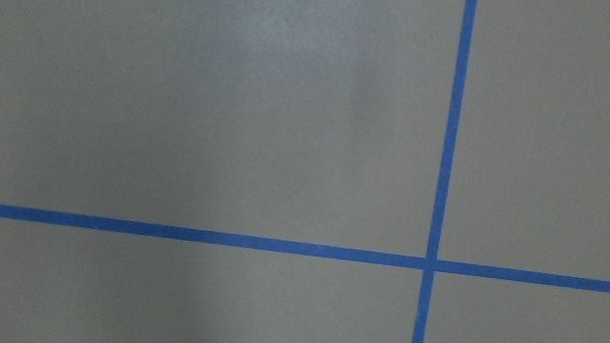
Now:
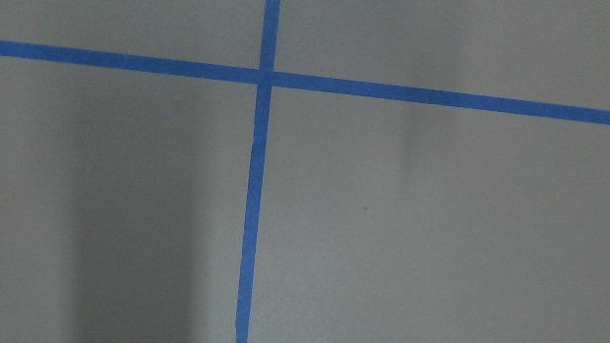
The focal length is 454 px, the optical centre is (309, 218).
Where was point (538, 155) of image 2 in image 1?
out of view
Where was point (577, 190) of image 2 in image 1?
out of view
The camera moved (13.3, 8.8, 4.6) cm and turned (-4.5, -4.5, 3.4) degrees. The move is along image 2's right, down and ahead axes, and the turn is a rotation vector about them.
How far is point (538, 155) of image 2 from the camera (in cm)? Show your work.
Same point in image 1: out of view, so can't triangulate
Depth by eye: about 33.6 cm
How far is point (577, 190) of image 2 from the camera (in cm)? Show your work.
Same point in image 1: out of view, so can't triangulate
Depth by eye: about 34.1 cm
